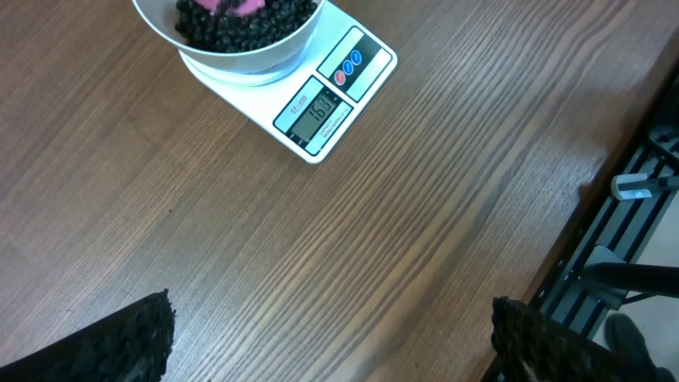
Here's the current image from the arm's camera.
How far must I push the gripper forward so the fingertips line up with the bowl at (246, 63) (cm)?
Close to 22.7 cm.
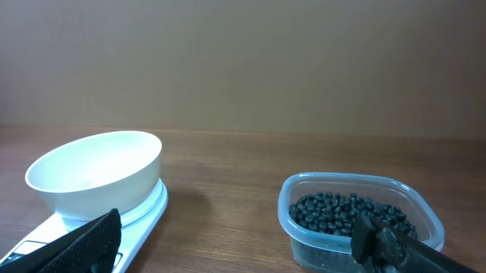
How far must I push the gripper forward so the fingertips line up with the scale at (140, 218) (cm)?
Close to 18.4 cm.
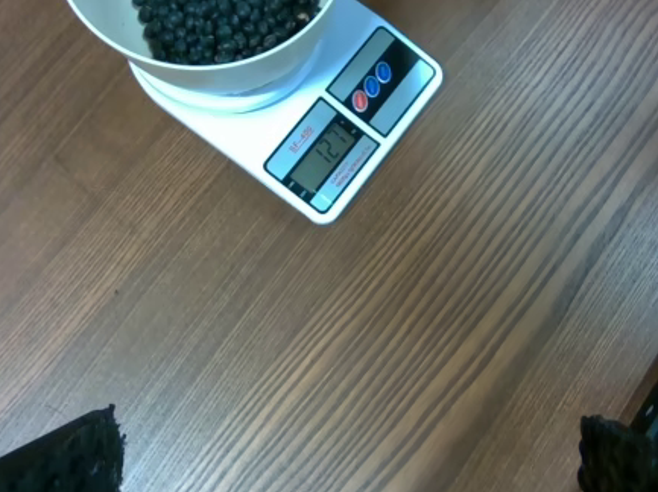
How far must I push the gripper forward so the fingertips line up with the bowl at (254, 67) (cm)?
Close to 22.4 cm.
